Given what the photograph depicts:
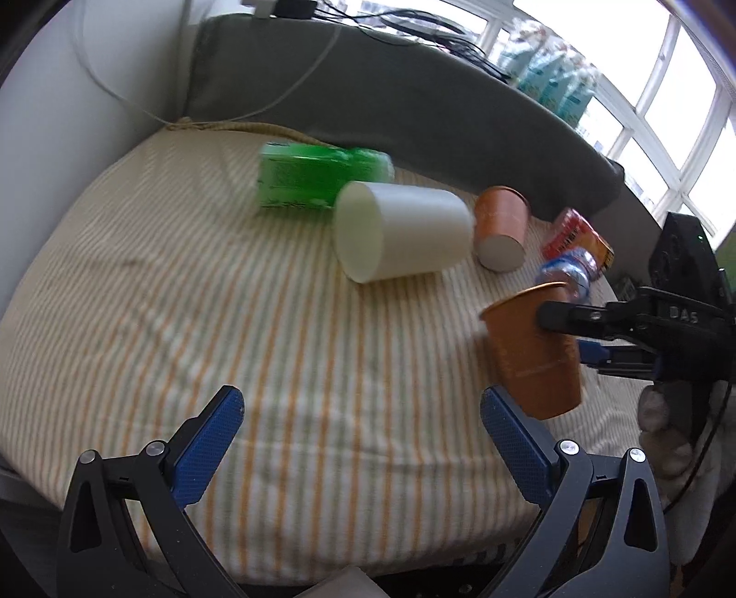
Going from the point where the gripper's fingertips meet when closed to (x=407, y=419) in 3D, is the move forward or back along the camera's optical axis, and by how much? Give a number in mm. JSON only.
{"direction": "forward", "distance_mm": 30}

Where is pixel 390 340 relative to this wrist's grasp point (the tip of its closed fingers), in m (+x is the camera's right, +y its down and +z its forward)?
(0.019, -0.012, 0.061)

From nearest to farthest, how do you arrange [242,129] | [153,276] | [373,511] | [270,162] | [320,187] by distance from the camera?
1. [373,511]
2. [153,276]
3. [270,162]
4. [320,187]
5. [242,129]

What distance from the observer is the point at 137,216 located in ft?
0.626

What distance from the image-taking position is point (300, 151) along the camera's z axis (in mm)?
214

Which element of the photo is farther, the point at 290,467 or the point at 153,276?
the point at 153,276

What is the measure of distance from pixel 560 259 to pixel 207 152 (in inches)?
16.90

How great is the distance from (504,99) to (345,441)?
0.493 metres

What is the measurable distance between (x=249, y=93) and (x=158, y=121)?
164 mm

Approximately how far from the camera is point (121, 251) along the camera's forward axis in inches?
6.52

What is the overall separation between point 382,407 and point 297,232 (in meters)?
0.158

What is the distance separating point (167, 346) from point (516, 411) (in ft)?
0.594

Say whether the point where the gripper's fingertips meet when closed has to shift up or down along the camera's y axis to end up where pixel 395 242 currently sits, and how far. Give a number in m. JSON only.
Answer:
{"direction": "up", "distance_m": 0.075}

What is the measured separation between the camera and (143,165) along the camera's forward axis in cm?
23.4

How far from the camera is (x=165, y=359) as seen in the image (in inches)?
5.37

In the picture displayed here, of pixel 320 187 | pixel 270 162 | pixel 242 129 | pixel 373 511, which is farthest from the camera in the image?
pixel 242 129

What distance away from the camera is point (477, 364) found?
0.199 m

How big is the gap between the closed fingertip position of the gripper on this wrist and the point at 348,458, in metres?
0.047

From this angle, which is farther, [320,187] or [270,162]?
[320,187]

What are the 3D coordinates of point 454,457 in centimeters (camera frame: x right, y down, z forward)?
(5.6, 9.3, 15.1)

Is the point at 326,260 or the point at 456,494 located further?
the point at 326,260

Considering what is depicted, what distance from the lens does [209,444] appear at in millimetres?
75

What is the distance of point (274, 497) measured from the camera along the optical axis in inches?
4.45

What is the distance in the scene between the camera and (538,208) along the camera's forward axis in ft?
1.496

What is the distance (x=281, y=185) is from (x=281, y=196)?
0.012 meters

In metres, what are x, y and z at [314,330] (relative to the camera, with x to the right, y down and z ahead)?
(-0.031, 0.015, 0.180)

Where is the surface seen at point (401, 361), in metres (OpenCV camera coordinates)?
(0.025, 0.036, 0.184)
